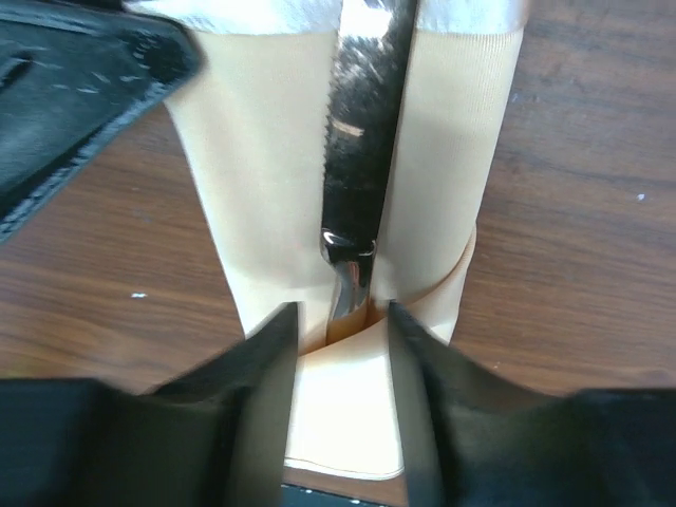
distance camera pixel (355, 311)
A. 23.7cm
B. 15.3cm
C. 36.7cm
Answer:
B
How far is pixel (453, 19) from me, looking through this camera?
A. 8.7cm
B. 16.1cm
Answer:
A
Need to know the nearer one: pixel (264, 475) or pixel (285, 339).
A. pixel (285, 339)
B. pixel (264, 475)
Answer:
B
